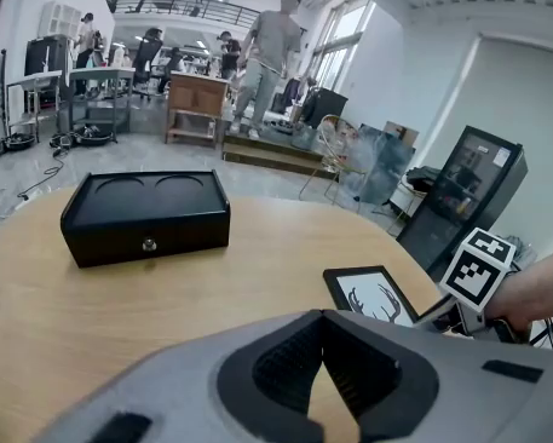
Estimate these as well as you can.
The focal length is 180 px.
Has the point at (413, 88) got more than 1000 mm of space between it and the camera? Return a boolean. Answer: true
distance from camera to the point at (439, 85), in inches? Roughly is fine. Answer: Close to 50 in.
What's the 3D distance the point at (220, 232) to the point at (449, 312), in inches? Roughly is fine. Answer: About 15 in, straight-line.
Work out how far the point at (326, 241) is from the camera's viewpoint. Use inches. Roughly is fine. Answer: I'd estimate 16 in.
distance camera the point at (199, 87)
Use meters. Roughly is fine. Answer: I'd say 1.64 m.
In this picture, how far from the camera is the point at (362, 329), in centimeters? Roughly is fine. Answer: Close to 8 cm.
